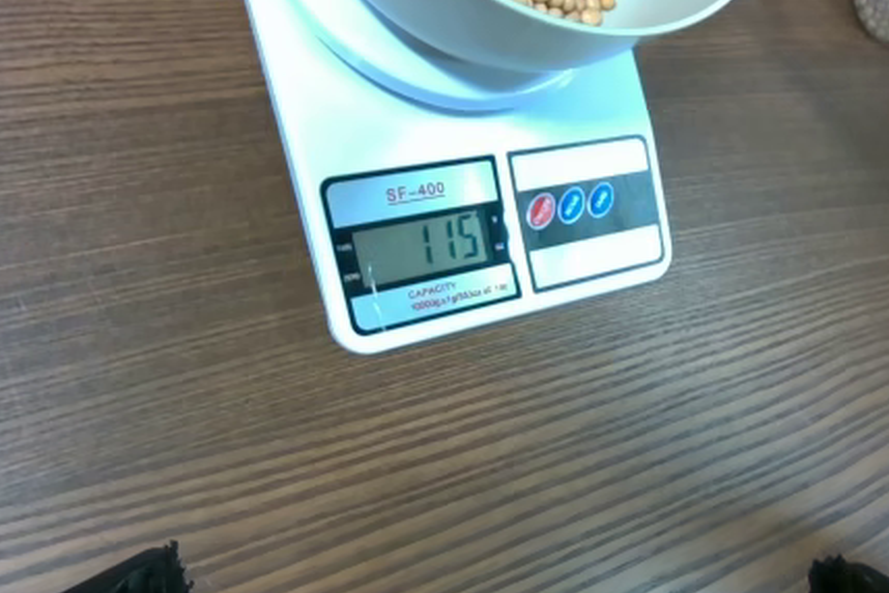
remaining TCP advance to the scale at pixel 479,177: 18.5 centimetres
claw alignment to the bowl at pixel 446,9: Left 1.9 centimetres; up 7.6 centimetres
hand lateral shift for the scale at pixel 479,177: Left 1.4 centimetres
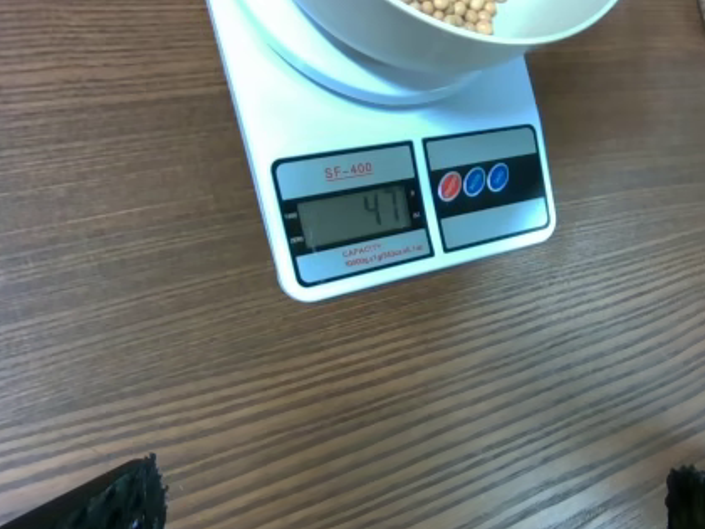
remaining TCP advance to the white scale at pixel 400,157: 18.6 centimetres
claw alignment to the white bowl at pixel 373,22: Left 1.9 centimetres; up 7.6 centimetres
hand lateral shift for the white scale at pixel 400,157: Left 1.4 centimetres
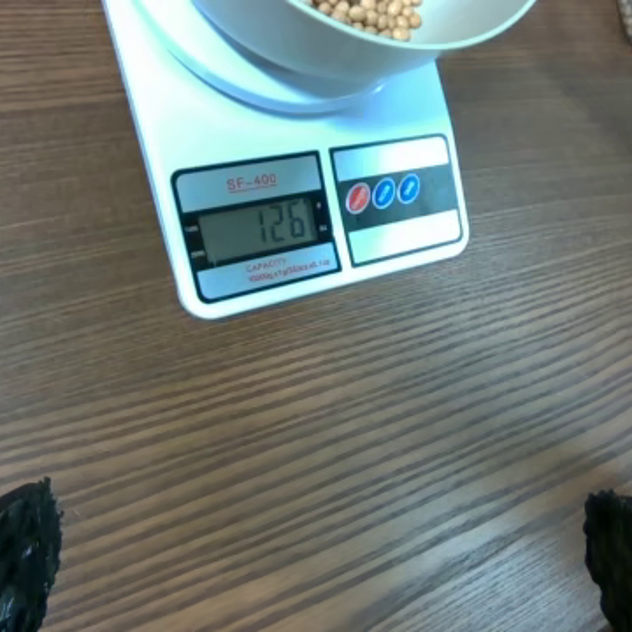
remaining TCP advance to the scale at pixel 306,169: 18.6 centimetres
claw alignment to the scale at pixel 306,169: Left 1.4 centimetres; up 2.0 centimetres
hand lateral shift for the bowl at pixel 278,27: Left 1.9 centimetres
